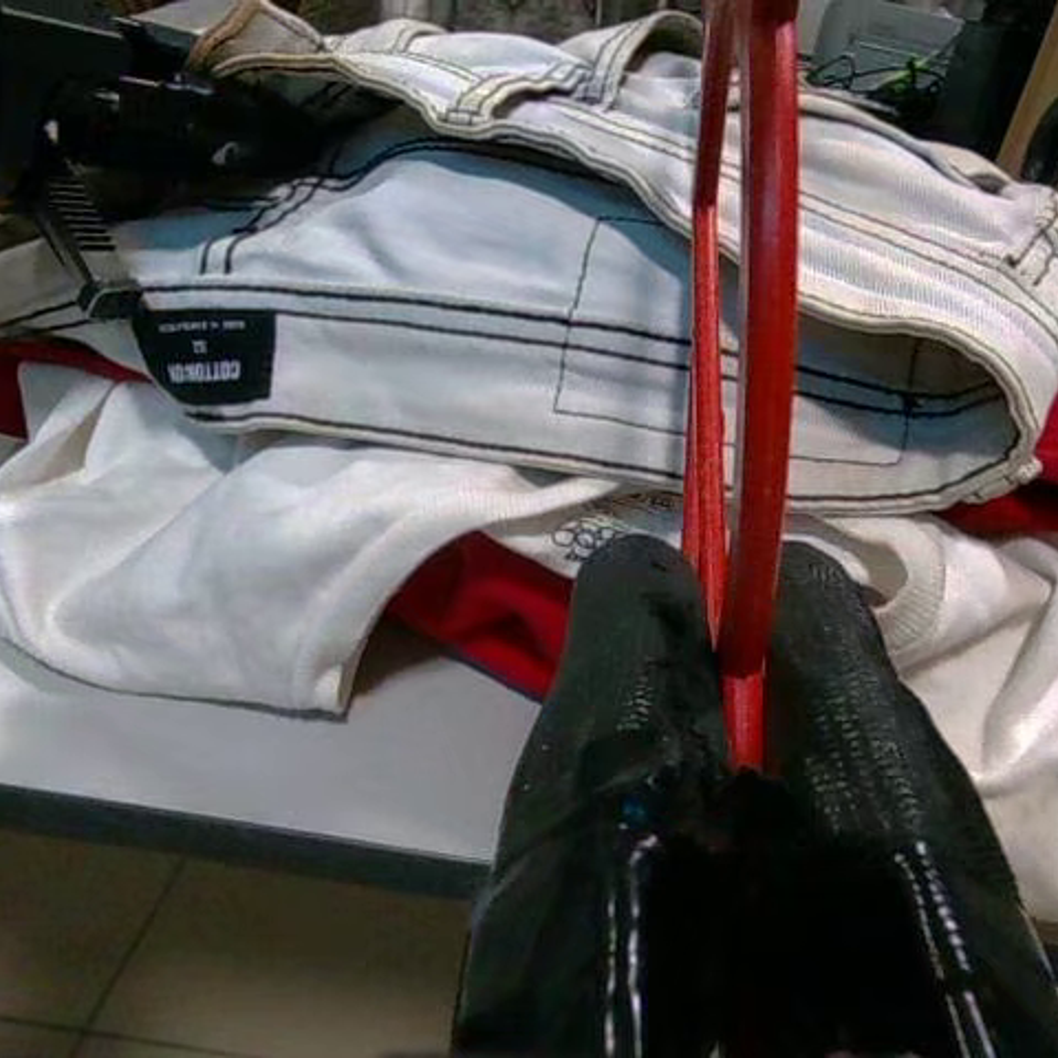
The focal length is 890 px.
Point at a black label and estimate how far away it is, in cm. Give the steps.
Location: (210, 353)
Edges: (204, 309), (204, 404)
Span in the image = 404 - 309 = 95 px
Actual span ≈ 2.3 cm
Depth = focal length * actual span / span in the image = 890 * 2.3 / 95 = 21.5 cm
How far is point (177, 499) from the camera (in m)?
0.226
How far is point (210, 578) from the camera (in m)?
0.207
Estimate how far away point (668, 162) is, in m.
0.199
